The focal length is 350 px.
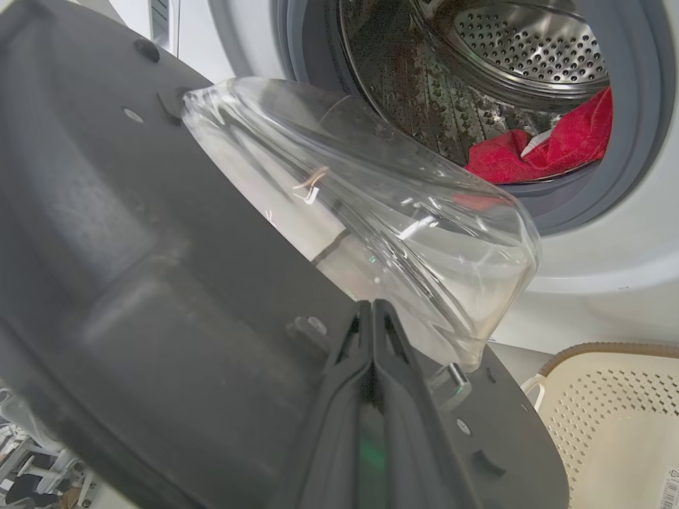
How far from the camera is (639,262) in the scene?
298mm

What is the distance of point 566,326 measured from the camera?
1.421 ft

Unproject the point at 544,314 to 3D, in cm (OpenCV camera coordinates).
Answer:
(27.5, 8.1, 44.9)

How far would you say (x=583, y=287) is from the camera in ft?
1.207

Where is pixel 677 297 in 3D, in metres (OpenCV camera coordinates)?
(0.309, 0.038, 0.291)

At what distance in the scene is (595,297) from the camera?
0.365m

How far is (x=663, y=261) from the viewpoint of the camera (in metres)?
0.280

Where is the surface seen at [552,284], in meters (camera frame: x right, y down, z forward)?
(0.254, 0.036, 0.400)

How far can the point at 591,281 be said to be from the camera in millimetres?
355

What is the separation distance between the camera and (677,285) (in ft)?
0.934

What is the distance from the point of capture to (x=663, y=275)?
289 mm

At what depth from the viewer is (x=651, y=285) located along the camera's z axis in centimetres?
30.5
